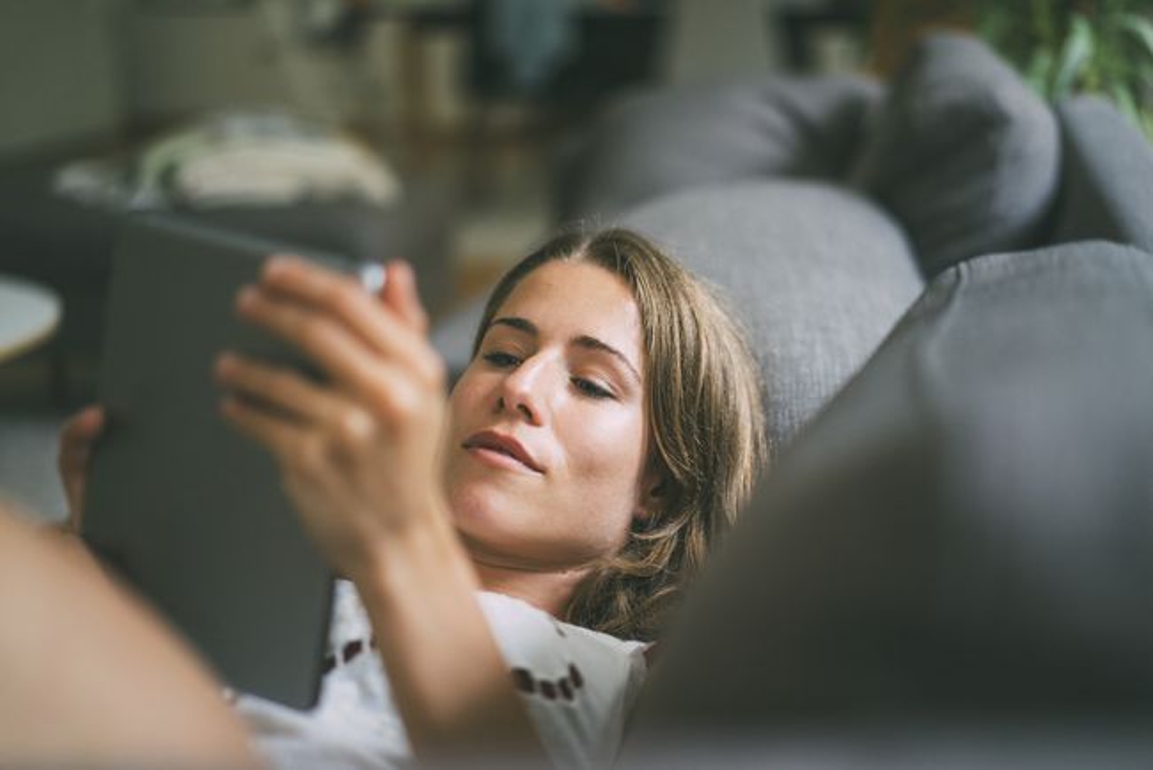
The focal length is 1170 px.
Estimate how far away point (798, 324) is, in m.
1.273
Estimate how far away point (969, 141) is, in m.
1.450
